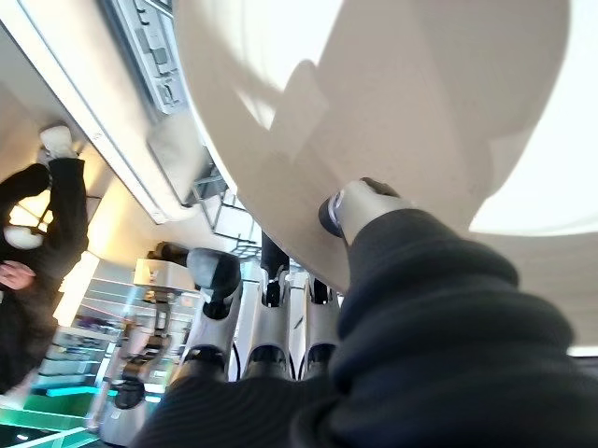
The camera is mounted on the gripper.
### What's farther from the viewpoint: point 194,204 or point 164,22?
My answer is point 194,204.

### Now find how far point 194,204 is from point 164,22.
Looks like 25.1 cm.

